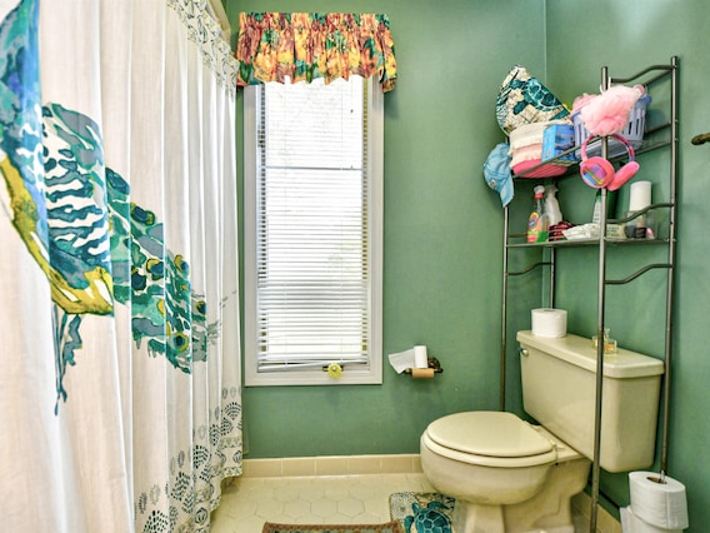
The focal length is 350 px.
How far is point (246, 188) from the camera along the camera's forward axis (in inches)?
69.0

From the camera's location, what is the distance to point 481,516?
52.6 inches

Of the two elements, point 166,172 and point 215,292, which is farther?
point 215,292

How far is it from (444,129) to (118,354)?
1.70 m

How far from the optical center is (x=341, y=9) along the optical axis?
176 cm

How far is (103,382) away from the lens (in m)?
0.66

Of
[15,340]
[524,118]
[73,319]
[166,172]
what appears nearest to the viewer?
[15,340]

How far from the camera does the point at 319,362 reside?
181 centimetres

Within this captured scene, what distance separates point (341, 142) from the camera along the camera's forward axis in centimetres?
179

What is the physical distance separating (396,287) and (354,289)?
22cm

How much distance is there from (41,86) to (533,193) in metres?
1.93

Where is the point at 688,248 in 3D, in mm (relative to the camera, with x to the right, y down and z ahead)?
(1036, -57, 1135)

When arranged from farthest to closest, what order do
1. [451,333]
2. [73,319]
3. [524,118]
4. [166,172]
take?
[451,333] → [524,118] → [166,172] → [73,319]

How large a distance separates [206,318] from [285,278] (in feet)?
1.66

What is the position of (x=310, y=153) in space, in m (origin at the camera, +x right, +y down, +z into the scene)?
(-0.23, -0.57, 1.78)

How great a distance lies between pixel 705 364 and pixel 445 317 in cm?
95

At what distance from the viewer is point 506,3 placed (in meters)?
1.83

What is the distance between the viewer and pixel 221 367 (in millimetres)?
1560

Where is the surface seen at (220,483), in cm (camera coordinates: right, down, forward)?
(-60, 97, 157)

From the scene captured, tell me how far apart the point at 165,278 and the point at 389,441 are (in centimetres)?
141

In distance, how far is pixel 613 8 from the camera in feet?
4.63

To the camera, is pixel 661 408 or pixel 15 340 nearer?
pixel 15 340

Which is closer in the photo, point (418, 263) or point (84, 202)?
point (84, 202)
